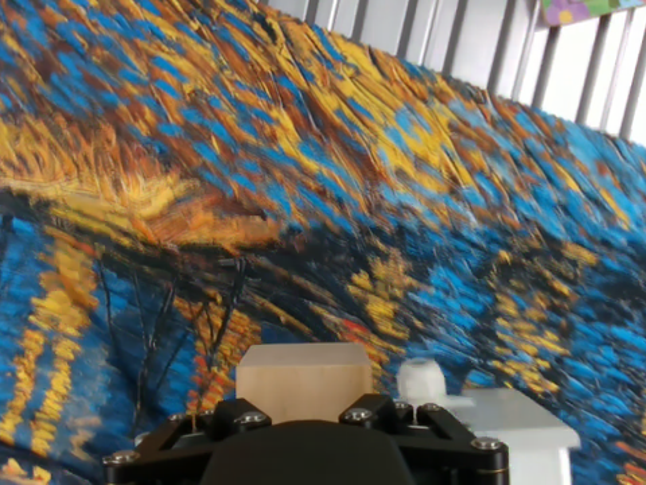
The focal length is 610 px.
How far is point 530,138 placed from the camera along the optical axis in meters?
0.537

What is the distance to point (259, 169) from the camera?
1.725ft

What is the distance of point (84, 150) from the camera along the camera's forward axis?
1.691ft

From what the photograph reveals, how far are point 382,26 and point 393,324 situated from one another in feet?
0.846

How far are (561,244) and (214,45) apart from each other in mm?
349

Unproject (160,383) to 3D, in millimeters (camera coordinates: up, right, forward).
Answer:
(-124, -143, 531)

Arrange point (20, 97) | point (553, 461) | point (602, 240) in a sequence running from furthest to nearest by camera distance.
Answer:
1. point (602, 240)
2. point (20, 97)
3. point (553, 461)

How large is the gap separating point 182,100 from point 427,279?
0.264m

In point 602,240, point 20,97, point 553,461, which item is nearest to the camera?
point 553,461

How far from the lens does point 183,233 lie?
1.725 ft

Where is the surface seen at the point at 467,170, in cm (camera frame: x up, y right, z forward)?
(6.3, 12.7, 53.7)

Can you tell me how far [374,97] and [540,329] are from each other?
9.99 inches

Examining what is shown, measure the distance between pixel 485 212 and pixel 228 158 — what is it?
9.07 inches

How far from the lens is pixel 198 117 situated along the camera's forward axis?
519mm

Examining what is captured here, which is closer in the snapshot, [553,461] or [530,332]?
[553,461]

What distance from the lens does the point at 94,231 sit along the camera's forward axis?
0.521 meters

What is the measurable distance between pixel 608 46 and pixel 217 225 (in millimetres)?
373

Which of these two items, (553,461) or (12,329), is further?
(12,329)

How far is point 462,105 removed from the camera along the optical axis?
0.530 metres

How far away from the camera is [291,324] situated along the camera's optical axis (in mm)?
538

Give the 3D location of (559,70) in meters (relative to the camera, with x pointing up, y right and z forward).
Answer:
(0.149, 0.205, 0.536)

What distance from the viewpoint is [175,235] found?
525 millimetres

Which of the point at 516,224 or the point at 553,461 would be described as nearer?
the point at 553,461
